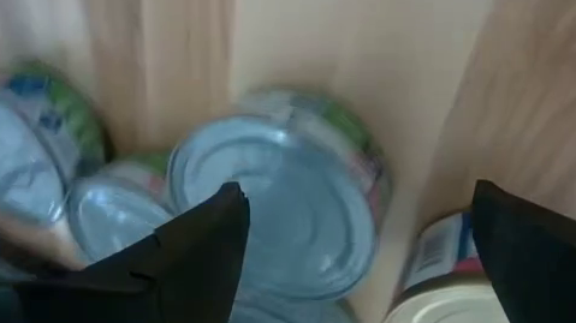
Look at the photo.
Q1. From the fingertips, how far forward (along the gripper axis) is the bluish tin at (277, 210) (centimetres)?
A1. 3.4

Q2. With depth held fixed, what translation aligns the gripper with the gold-topped tin at (450, 312) (centimetres)? Count left and up as positive.
A2. -3.3, -4.6

Q3. Is my end effector aligned on the bluish tin at (277, 210) inside 1.7cm? True or false?
A3. false

Q4. How far past the fingertips, in the pointing direction, is the gold-topped tin at (450, 312) (centimetres)?
A4. 0.6

